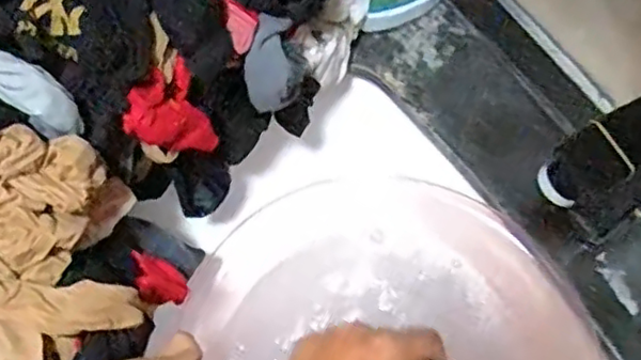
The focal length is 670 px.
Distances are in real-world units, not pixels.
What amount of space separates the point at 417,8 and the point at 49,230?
384 millimetres

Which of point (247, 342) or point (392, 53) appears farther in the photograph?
point (392, 53)

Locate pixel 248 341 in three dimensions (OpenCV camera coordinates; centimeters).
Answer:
(-5.9, 13.3, 55.3)

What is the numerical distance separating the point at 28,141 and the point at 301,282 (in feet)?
0.837

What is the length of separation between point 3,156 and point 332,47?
284 mm

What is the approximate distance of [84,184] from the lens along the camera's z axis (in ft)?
1.362

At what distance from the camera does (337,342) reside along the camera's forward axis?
40.8cm

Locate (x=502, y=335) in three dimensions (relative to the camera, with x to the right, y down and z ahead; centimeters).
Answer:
(15.2, 13.0, 56.5)

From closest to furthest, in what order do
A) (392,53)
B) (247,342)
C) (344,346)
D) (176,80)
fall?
1. (344,346)
2. (176,80)
3. (247,342)
4. (392,53)

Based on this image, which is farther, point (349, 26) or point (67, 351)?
point (349, 26)

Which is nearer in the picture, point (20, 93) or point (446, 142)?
point (20, 93)

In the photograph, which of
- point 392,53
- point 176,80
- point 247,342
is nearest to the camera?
point 176,80

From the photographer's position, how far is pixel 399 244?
595 mm

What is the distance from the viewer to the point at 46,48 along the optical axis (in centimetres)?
44.4

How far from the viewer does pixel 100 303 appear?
41.4 centimetres

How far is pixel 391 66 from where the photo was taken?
0.617 meters

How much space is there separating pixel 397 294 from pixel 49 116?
314 mm

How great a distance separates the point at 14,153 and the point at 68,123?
1.51 inches

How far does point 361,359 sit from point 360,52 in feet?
1.041

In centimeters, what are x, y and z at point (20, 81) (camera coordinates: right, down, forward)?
(-19.0, -6.2, 42.2)

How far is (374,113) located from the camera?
0.659 meters

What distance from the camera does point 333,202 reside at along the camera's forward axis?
1.996ft

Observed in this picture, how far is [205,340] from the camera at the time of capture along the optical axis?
0.552m
